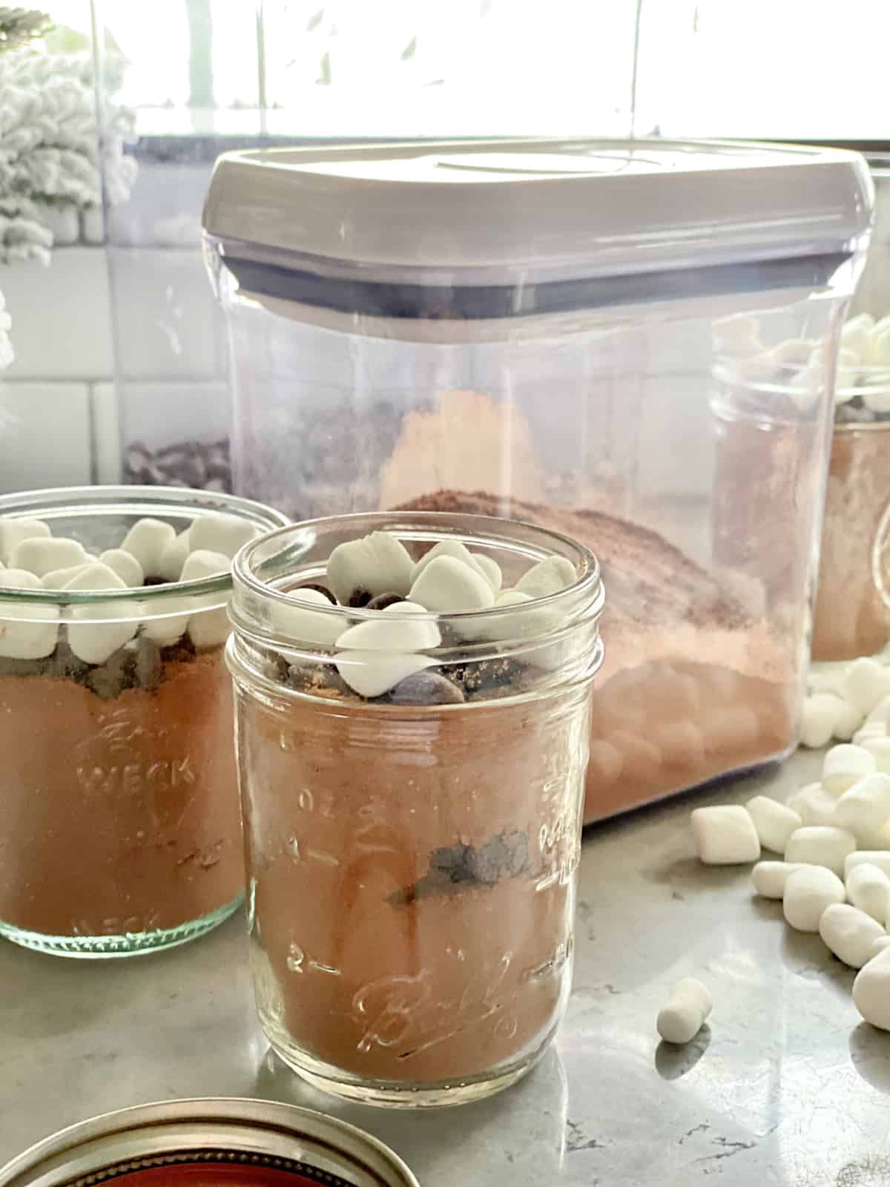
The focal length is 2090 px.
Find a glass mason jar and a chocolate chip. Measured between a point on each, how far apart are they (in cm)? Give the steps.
Glass mason jar: at (413, 816), depth ~ 40.9 cm
Chocolate chip: at (425, 691), depth ~ 40.4 cm
Gap in the image plane ~ 2.5 cm
Depth gap = 40.9 - 40.4 = 0.5 cm
Total distance = sqrt(gap in the image plane**2 + depth gap**2) = sqrt(2.5**2 + 0.5**2) = 2.5 cm
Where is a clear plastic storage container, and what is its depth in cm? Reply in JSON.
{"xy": [569, 387], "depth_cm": 50.5}
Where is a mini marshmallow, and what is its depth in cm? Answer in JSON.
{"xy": [393, 632], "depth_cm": 40.3}
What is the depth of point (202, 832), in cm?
47.9
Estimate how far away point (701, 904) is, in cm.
51.5
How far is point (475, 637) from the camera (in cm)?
40.7
